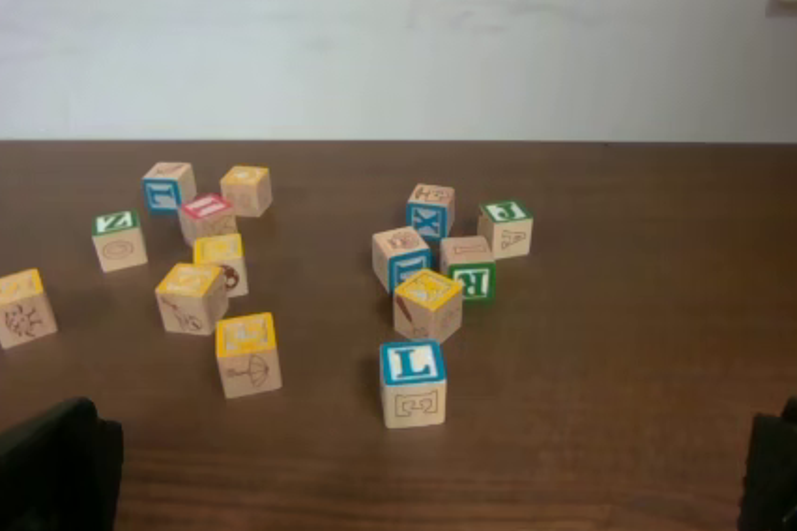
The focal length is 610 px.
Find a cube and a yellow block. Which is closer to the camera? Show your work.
Cube: pixel (14, 296), depth ≈ 35.9 cm
Yellow block: pixel (246, 335), depth ≈ 32.5 cm
Depths: 32.5 < 35.9
Answer: yellow block
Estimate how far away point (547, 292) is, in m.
0.409
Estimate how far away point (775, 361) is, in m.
0.350
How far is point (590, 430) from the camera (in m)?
0.307
